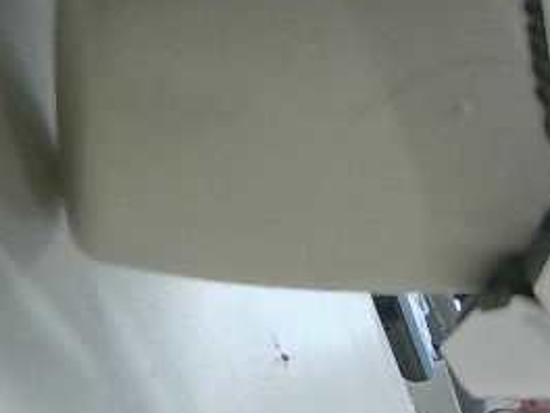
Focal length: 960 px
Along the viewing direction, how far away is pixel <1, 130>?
15.9 centimeters.

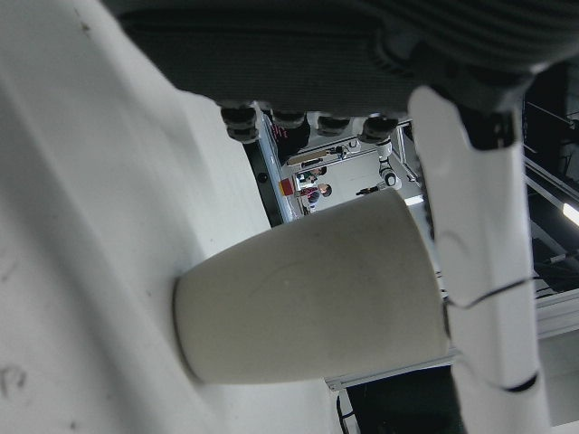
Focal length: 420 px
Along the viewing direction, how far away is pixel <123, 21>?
7.7 centimeters.

